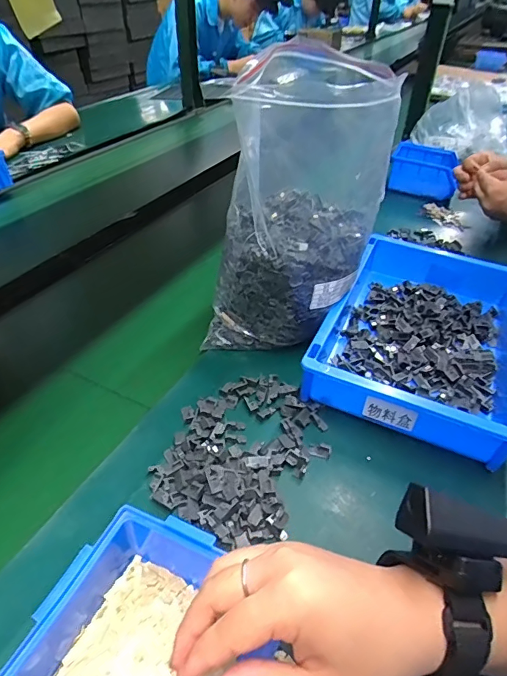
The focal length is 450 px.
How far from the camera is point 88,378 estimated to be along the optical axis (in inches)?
20.39

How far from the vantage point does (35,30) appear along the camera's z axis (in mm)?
904

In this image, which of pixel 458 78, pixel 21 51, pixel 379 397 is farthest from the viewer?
pixel 458 78

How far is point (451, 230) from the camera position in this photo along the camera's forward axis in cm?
83.3

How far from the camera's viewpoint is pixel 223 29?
198.5 centimetres

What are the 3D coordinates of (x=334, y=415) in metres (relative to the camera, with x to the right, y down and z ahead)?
(0.086, 0.083, 0.476)

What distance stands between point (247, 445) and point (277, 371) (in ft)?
0.357

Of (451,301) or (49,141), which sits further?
(49,141)

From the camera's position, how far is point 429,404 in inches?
16.21

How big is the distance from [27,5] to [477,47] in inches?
72.78

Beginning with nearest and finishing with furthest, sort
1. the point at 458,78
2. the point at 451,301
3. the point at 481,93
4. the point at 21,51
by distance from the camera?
the point at 451,301
the point at 481,93
the point at 21,51
the point at 458,78

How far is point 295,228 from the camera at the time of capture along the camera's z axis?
499 mm

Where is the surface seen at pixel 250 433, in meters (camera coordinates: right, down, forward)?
(-0.003, 0.098, 0.459)

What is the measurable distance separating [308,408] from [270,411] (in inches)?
1.57

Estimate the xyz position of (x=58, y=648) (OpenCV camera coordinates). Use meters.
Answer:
(-0.131, 0.210, 0.303)

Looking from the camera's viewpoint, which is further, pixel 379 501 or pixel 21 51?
pixel 21 51

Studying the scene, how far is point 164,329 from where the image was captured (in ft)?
2.075

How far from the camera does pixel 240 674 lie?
0.224 meters

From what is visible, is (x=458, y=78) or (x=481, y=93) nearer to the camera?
(x=481, y=93)

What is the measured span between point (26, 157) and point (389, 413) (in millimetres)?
1068

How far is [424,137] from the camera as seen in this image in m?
1.059

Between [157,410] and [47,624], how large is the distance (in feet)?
0.743

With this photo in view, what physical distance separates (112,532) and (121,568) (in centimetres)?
5.7
